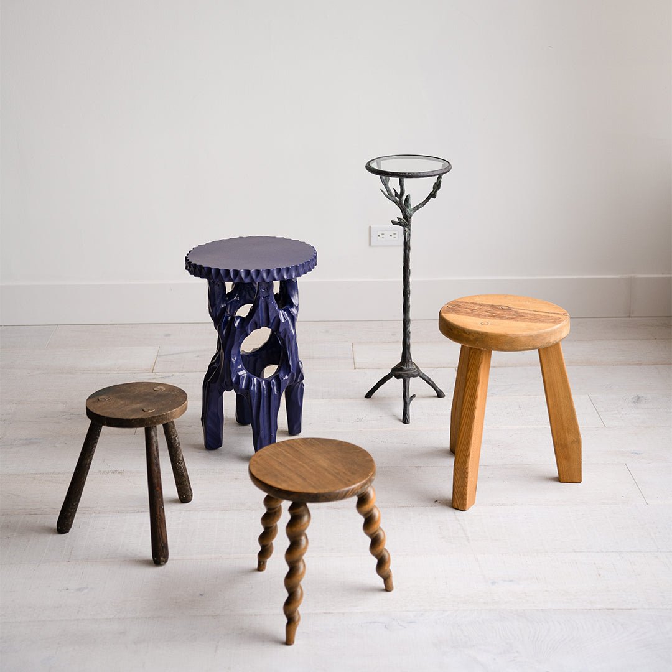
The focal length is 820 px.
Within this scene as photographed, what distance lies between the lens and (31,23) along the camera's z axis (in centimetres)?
281

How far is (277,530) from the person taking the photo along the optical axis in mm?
1671

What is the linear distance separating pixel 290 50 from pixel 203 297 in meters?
0.94

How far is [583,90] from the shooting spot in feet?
9.59

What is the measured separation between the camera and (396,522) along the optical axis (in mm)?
1864

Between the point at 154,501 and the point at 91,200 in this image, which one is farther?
the point at 91,200

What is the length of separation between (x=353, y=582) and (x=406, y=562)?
130 mm

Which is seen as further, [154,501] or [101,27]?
[101,27]

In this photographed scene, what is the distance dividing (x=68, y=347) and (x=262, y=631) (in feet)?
5.40

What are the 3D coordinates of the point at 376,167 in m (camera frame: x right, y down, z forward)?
(0.11, -0.47, 2.28)

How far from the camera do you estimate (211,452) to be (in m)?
2.20

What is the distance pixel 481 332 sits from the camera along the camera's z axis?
1.81 m

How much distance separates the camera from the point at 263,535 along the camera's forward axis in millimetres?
1644

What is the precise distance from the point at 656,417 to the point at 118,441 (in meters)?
1.50

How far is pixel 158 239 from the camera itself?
3057 mm

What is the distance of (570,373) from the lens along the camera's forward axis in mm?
2643

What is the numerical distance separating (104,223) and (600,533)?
6.78 feet

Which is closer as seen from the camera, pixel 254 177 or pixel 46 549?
pixel 46 549

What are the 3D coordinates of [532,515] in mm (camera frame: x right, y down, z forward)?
(450, 410, 1886)

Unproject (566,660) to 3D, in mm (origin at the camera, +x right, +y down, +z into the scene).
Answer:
(409, 576, 1465)

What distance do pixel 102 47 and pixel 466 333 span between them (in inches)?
70.1
